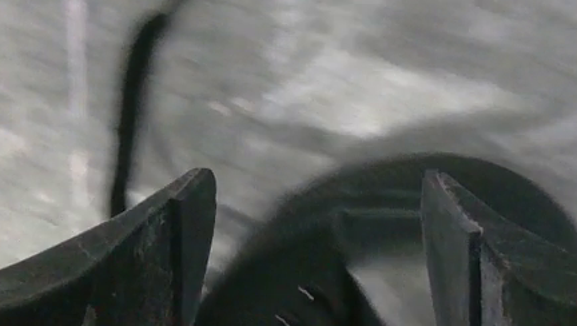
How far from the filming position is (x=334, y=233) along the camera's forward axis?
0.616 feet

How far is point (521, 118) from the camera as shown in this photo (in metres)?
0.17

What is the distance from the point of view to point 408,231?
185 mm

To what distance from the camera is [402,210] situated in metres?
0.19

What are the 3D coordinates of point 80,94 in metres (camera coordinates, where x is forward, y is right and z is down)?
(0.248, -0.086, -0.029)

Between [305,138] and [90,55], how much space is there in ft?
0.32

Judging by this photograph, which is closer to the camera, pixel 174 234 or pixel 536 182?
pixel 174 234

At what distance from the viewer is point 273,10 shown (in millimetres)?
190

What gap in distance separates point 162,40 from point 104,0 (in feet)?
0.09

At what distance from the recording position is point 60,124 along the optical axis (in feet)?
0.86

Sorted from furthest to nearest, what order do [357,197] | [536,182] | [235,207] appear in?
[235,207] → [357,197] → [536,182]

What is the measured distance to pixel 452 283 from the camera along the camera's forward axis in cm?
10.8

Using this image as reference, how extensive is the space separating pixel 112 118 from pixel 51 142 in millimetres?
42

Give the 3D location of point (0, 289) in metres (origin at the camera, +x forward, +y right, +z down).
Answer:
(0.084, -0.039, 0.017)

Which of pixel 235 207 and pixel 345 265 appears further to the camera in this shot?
pixel 235 207

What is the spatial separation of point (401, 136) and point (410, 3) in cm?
4.3

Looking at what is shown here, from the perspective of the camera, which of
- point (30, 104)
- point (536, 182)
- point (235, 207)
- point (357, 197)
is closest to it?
point (536, 182)

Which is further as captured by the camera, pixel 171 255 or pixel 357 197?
pixel 357 197

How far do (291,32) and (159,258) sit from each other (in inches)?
4.07

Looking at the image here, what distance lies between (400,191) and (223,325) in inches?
2.85

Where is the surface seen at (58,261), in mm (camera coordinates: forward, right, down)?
(97, -36, 15)

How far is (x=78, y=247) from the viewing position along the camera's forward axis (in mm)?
102

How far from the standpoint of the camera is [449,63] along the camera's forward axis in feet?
0.56
